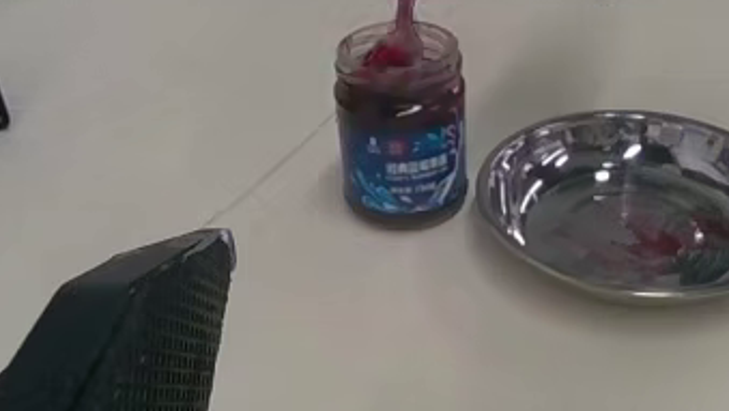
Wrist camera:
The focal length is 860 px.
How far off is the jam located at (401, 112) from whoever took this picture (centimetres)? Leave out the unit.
34.3

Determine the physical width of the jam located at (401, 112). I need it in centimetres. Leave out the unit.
5.2

